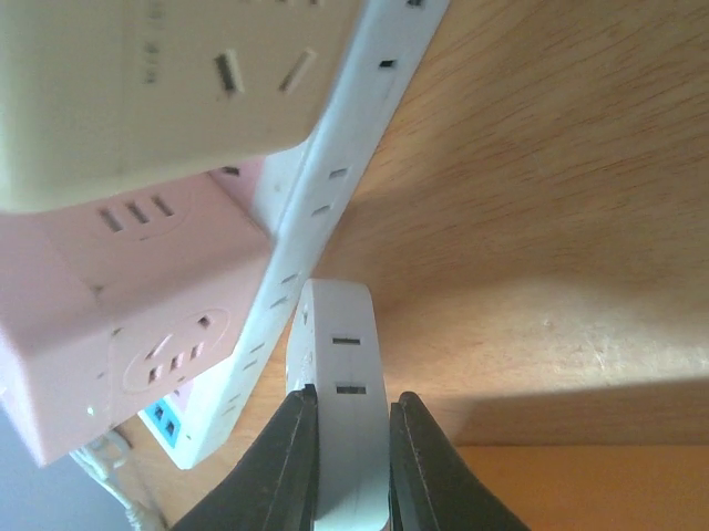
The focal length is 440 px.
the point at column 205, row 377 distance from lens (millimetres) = 168
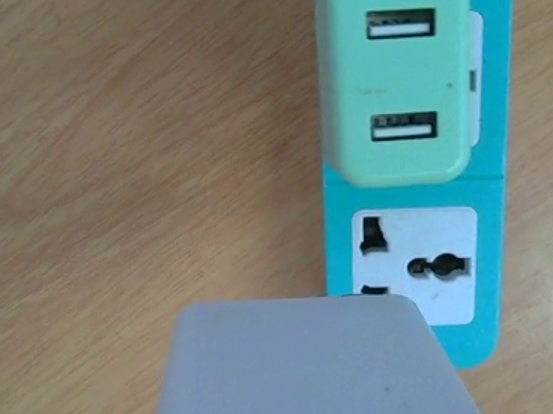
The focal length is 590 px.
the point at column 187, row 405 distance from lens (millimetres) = 83
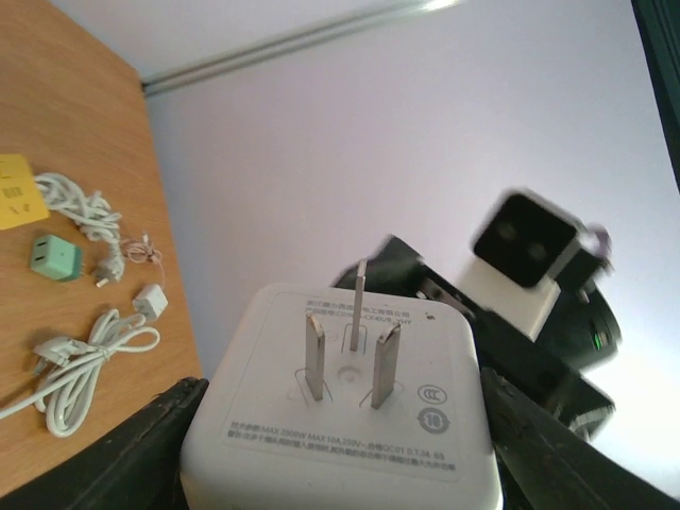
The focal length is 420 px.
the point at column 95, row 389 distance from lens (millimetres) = 491
